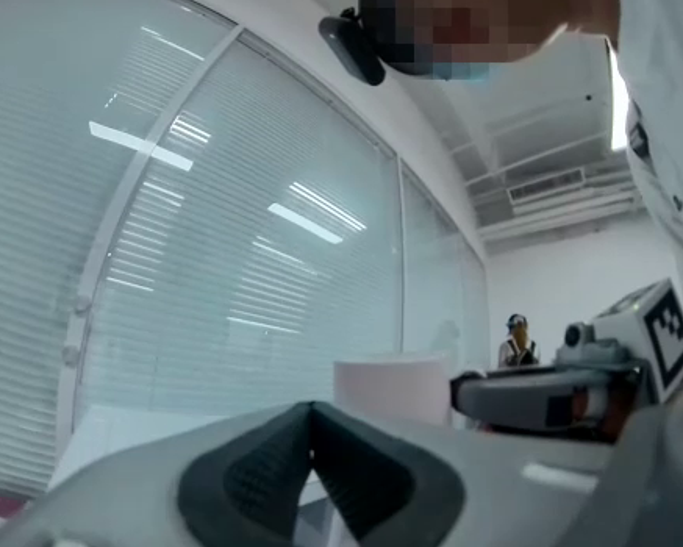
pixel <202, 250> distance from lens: 54.3 cm.
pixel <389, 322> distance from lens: 114.7 cm.
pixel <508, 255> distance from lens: 335.3 cm.
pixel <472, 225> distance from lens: 308.6 cm.
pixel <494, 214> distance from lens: 340.3 cm.
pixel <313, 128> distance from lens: 99.4 cm.
